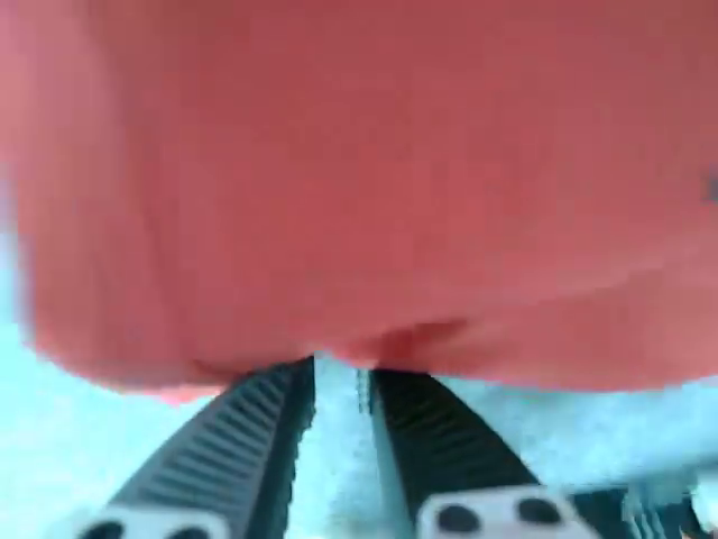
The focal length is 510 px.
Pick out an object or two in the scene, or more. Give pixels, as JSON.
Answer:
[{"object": "red shirt", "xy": [359, 167]}]

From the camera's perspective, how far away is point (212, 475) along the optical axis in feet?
0.281

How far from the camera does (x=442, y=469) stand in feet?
0.286

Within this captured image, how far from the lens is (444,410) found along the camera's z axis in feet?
0.339

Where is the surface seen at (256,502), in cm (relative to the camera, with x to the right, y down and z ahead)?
(-1.5, 3.8, 8.1)

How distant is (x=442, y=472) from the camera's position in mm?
87

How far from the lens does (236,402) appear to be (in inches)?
4.11

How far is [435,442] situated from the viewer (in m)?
0.094

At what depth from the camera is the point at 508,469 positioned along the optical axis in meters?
0.087

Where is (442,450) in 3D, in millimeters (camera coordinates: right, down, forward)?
(17, 33, 92)

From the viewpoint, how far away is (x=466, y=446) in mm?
93
